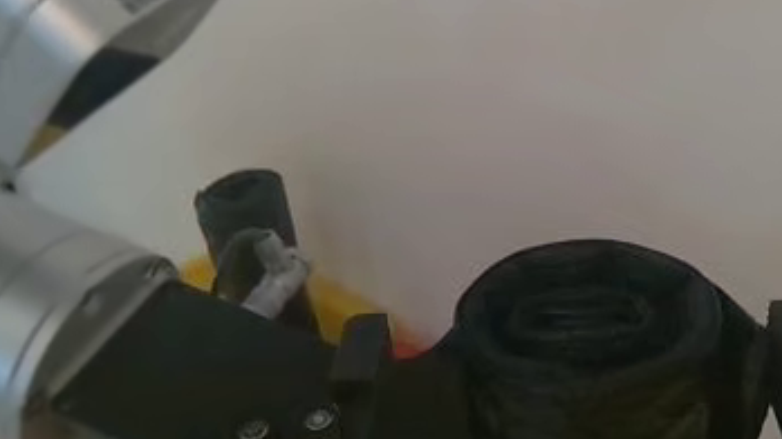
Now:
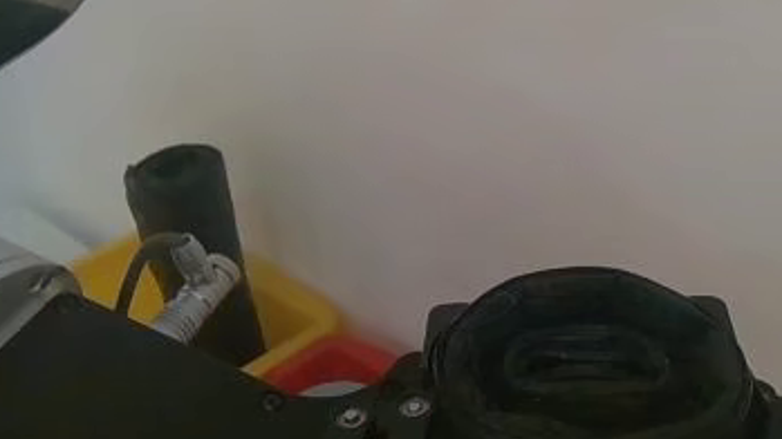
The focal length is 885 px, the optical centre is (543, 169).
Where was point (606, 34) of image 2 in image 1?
[625, 45]
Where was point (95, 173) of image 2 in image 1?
[163, 208]
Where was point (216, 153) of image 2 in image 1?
[276, 176]
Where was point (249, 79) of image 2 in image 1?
[303, 107]
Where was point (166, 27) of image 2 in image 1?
[225, 64]
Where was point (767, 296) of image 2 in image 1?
out of view
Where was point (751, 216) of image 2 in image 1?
[766, 203]
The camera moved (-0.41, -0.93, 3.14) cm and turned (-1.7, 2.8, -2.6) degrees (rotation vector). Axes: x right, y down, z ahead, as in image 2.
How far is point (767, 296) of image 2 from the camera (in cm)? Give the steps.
In image 1: out of view, so can't triangulate
Depth by eye ≈ 30.3 cm
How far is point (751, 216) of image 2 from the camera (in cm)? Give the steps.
In image 1: (766, 203)
Lens distortion: small
Corrected for the turn = (766, 203) rotated by (1.7, -2.8, 2.6) degrees = (719, 185)
Disparity in x = 719 - 751 = -32 px
Pixels from centre = 719 - 543 = 176 px
Depth = (focal length · move right - pixels from centre · move ahead) / disparity = (885 · (-0.41) - 176 · 3.14) / (-32) = (-362.85 - 552.64) / (-32) = -915.49 / (-32) = 28.6 cm
